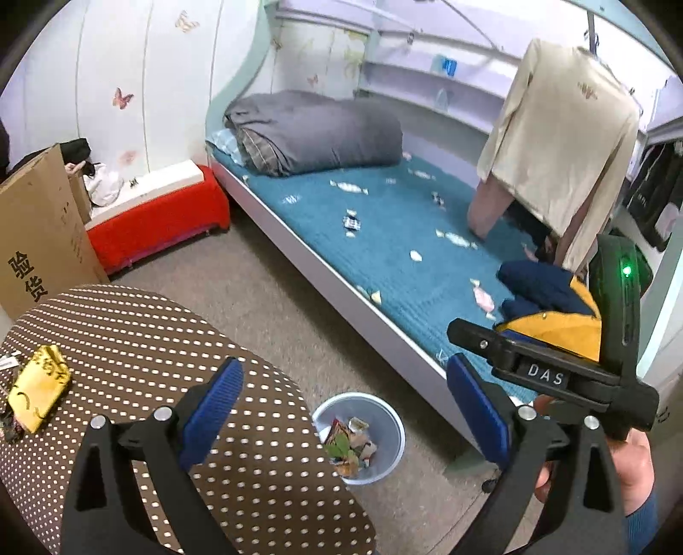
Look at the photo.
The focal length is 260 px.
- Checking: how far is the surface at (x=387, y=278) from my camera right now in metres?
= 0.72
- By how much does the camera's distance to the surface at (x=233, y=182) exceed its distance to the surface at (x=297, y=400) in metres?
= 0.92
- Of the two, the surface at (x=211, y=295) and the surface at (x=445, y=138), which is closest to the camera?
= surface at (x=211, y=295)
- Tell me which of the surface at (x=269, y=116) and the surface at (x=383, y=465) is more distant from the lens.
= surface at (x=269, y=116)
